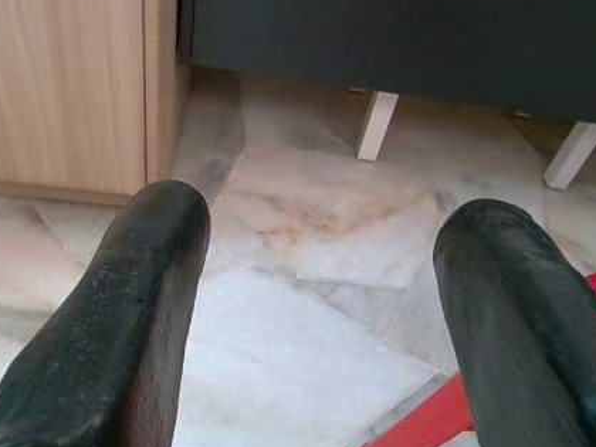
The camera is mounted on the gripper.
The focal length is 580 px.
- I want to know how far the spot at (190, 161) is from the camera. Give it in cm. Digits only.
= 105.3
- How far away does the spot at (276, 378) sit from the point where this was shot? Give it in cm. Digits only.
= 79.3
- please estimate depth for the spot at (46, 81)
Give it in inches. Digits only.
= 27.4
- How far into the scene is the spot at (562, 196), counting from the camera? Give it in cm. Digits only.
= 118.5
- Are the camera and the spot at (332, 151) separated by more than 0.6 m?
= Yep
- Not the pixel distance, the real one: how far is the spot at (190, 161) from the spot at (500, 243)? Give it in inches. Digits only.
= 39.3
